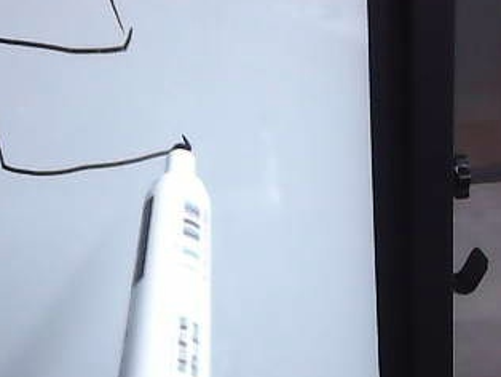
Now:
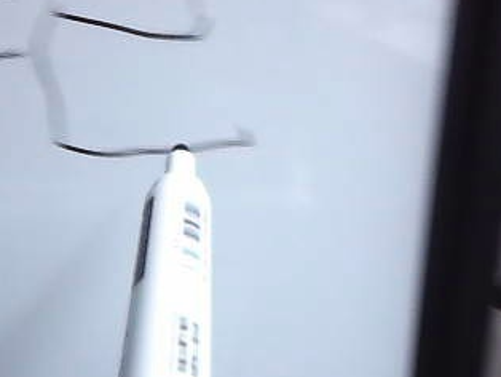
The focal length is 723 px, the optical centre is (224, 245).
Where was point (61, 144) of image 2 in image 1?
[8, 167]
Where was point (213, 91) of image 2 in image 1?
[149, 100]
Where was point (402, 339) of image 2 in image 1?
[368, 328]
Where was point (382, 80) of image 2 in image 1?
[316, 72]
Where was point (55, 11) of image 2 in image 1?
out of view
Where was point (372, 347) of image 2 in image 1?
[339, 339]
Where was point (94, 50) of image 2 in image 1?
[26, 70]
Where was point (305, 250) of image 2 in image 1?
[261, 249]
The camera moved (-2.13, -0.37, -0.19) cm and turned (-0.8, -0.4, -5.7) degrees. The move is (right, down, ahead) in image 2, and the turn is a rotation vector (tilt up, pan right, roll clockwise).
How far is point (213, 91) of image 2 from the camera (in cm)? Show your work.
Same point in image 1: (149, 100)
Lens distortion: small
Without the rotation = (149, 100) rotated by (0.8, 0.4, 5.7) degrees = (169, 83)
Disparity in x = 169 - 213 = -44 px
Pixels from centre = 169 - 224 = -55 px
Depth = (focal length * move right - pixels from centre * move ahead) / disparity = (723 * (-2.13) - (-55) * (-0.19)) / (-44) = (-1539.99 - 10.45) / (-44) = -1550.44 / (-44) = 35.2 cm
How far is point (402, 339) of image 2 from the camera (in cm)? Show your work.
Same point in image 1: (368, 328)
Lens distortion: small
Without the rotation = (368, 328) rotated by (0.8, 0.4, 5.7) degrees = (365, 332)
Disparity in x = 365 - 402 = -37 px
Pixels from centre = 365 - 224 = 141 px
Depth = (focal length * move right - pixels from centre * move ahead) / disparity = (723 * (-2.13) - 141 * (-0.19)) / (-37) = (-1539.99 - (-26.79)) / (-37) = -1513.2 / (-37) = 40.9 cm
